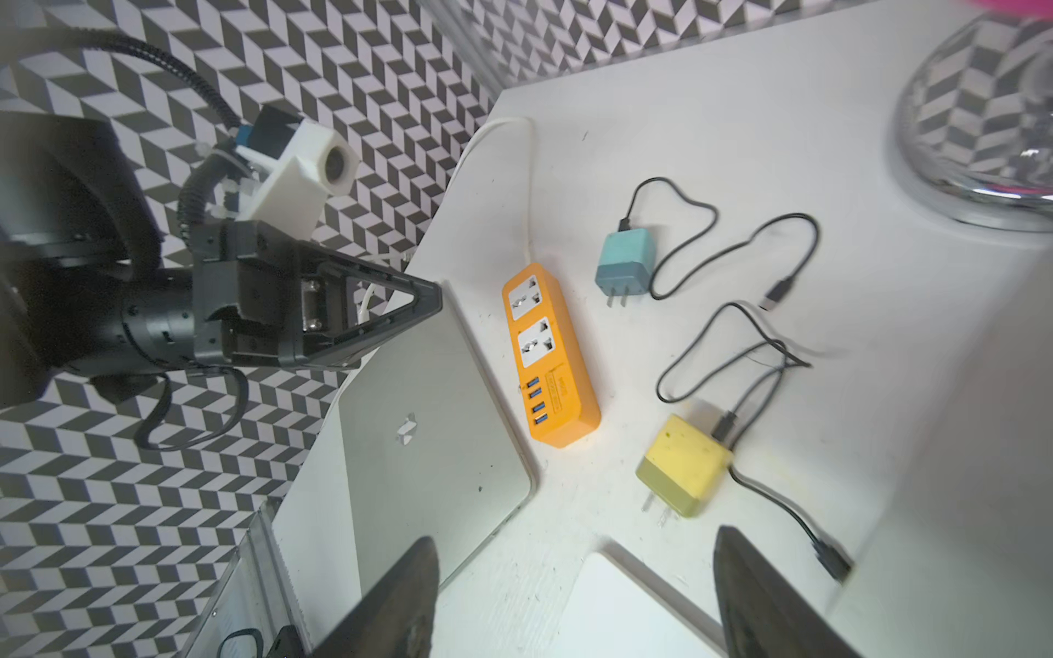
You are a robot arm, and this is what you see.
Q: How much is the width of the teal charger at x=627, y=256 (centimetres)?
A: 4.4 cm or so.
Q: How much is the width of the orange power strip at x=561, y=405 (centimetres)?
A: 5.4 cm or so.
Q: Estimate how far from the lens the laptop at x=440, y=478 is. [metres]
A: Roughly 0.337 m from the viewpoint.
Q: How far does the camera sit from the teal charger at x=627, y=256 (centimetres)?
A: It's roughly 29.7 cm from the lens.
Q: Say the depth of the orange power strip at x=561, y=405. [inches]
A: It's roughly 10.8 in from the lens.
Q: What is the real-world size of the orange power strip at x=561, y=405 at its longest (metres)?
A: 0.157 m.
